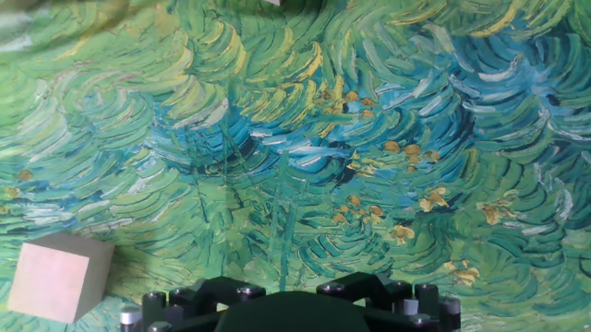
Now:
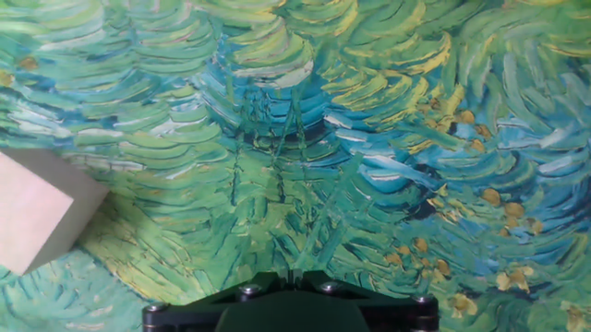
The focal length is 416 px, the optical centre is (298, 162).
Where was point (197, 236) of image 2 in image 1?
[190, 255]
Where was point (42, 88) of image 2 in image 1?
[41, 189]
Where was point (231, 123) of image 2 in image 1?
[184, 163]
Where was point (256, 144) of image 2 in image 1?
[207, 172]
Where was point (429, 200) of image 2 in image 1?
[348, 166]
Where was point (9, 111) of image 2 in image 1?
[24, 214]
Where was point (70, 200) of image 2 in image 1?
[87, 259]
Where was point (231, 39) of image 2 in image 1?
[162, 103]
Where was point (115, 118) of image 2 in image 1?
[100, 191]
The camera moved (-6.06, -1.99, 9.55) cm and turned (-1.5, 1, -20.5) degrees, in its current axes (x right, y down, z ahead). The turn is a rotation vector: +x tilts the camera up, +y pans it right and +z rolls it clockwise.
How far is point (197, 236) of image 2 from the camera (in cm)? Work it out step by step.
Match in image 1: (190, 255)
Lens distortion: small
With the camera's turn undone = (190, 255) rotated by (1.5, -1, 20.5) degrees = (159, 199)
Disparity in x = 159 - 197 = -38 px
Pixels from centre = 159 - 298 = -139 px
Depth = (focal length * move right - pixels from centre * move ahead) / disparity = (416 * (-6.06) - (-139) * 9.55) / (-38) = (-2520.96 - (-1327.45)) / (-38) = -1193.51 / (-38) = 31.4 cm
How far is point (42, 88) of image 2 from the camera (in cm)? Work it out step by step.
Match in image 1: (41, 189)
Lens distortion: small
With the camera's turn undone = (41, 189) rotated by (1.5, -1, 20.5) degrees = (39, 84)
Disparity in y = 84 - 88 = -4 px, too small to triangulate
Depth: about 31.3 cm
